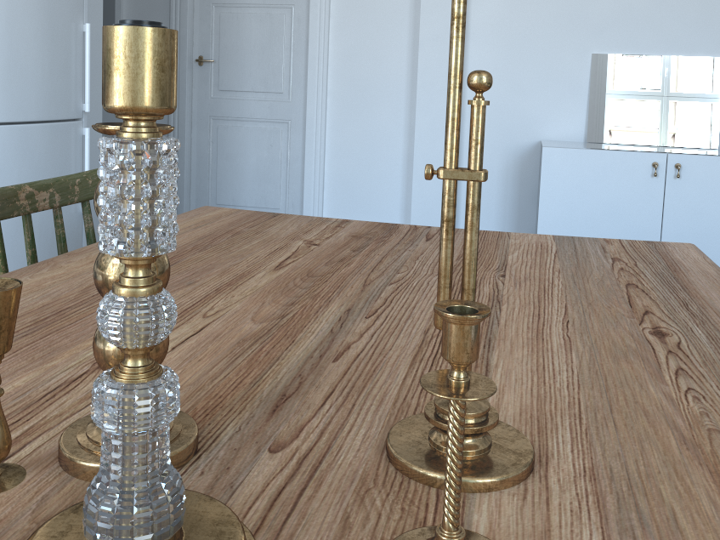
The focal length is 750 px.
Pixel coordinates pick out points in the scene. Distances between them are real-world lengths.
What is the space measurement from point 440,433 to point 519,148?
3919 millimetres

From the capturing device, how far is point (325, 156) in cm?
459

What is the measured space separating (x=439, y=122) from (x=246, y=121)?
1294mm

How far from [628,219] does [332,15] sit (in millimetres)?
2082

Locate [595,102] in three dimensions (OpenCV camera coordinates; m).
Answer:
(1.33, -0.94, 4.14)

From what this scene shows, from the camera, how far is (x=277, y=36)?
4.53m

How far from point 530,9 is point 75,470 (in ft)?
13.5

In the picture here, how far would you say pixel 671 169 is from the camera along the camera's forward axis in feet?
11.9

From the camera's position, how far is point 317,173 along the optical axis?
4.59m

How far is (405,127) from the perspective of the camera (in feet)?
14.6

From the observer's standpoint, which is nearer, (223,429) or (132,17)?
(223,429)

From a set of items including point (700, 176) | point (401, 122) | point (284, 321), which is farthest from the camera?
point (401, 122)

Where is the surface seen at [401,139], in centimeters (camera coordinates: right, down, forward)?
(25, -78, 446)

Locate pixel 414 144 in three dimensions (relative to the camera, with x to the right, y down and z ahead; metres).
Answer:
(0.31, -0.72, 4.25)

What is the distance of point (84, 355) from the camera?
77cm

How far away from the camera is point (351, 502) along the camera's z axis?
53cm

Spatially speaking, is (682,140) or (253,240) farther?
(682,140)

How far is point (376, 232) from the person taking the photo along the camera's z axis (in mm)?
1463

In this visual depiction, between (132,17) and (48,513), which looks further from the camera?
(132,17)

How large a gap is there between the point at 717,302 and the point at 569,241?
42 cm

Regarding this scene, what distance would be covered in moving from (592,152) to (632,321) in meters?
2.95

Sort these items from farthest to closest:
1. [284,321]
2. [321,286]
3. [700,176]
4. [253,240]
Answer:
[700,176]
[253,240]
[321,286]
[284,321]

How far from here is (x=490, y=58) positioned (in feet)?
13.9
